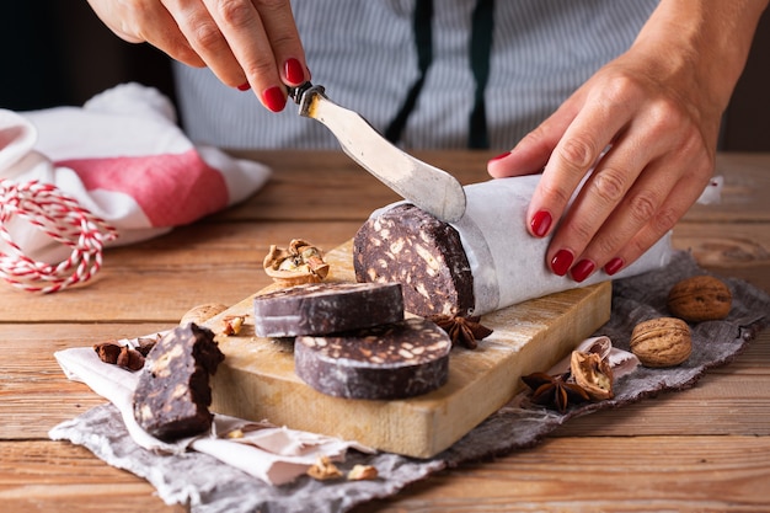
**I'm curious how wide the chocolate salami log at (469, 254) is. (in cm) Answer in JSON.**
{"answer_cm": 8}

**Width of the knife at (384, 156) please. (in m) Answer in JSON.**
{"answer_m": 0.02}

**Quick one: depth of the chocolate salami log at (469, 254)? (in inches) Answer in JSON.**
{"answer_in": 35}

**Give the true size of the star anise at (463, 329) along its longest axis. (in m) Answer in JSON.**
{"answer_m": 0.03}

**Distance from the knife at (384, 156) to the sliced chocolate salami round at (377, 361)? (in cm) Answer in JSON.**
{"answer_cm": 15}

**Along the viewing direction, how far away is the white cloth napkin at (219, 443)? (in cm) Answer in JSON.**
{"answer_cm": 78}

